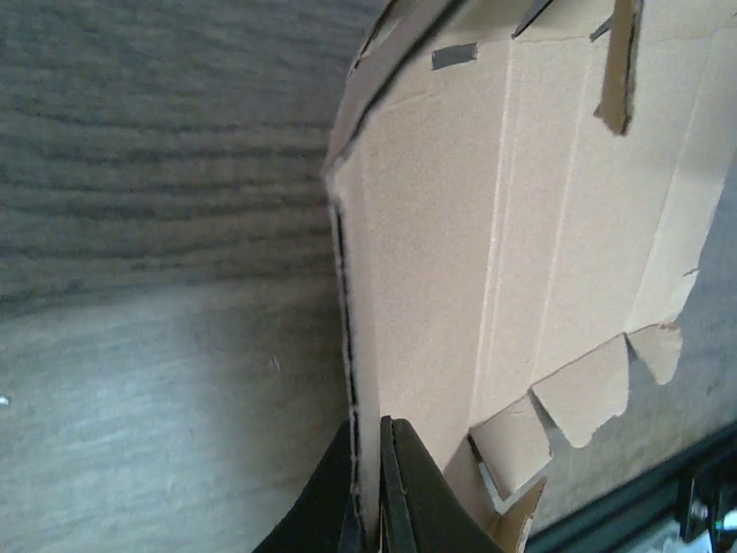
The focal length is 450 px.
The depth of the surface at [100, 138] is 13.4 centimetres.
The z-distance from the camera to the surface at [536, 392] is 25.3 centimetres.
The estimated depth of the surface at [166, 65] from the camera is 14.0 centimetres.
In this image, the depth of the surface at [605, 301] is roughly 27.3 centimetres.
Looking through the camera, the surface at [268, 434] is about 17.8 centimetres away.
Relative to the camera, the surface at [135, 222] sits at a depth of 14.3 centimetres.
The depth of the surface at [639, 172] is 25.8 centimetres.
